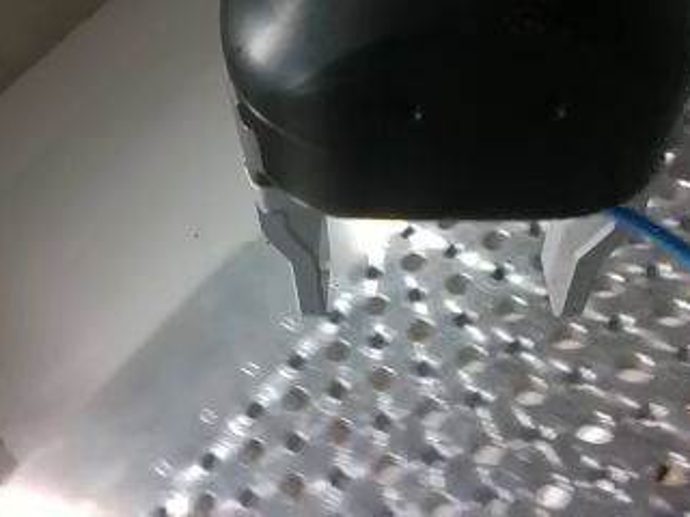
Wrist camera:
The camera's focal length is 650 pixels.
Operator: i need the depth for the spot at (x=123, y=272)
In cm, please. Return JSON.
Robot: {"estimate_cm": 134.5}
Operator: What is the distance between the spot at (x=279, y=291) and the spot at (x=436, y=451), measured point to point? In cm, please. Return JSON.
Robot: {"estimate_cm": 8.7}
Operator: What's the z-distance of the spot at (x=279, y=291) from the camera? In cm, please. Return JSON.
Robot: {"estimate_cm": 23.7}
